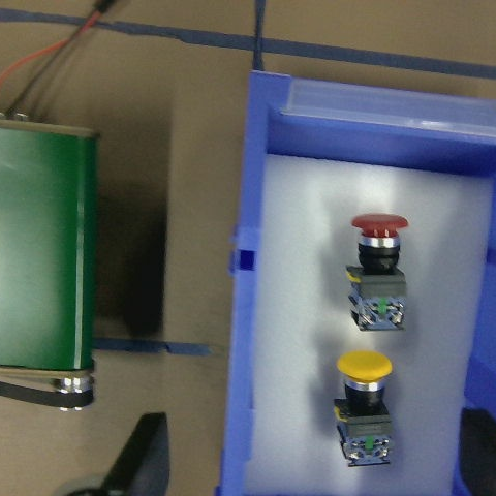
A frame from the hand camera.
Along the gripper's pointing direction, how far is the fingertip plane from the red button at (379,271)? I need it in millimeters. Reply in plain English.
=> Along the gripper's pointing direction, the red button at (379,271) lies ahead of the fingertips by 173 mm.
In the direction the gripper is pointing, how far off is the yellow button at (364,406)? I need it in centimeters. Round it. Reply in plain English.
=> Along the gripper's pointing direction, the yellow button at (364,406) lies ahead of the fingertips by 17 cm.
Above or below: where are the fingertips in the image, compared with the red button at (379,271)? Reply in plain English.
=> In the image, the fingertips are below the red button at (379,271).
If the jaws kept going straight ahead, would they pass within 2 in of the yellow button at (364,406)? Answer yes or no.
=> no
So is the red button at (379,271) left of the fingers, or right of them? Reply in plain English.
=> Relative to the end effector, the red button at (379,271) falls on the right.
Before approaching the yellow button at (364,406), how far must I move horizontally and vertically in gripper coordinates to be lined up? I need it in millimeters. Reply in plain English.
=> The alignment correction needed for the yellow button at (364,406) in the tool frame is 50 mm right and 75 mm down.
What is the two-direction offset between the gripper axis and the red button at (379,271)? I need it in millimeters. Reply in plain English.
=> In the gripper's frame, pointing the fingers straight at the red button at (379,271) calls for a shift of 59 mm right and 23 mm up.
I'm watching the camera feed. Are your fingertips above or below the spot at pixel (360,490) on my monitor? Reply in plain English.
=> The fingertips appear above the spot at pixel (360,490) in the picture.
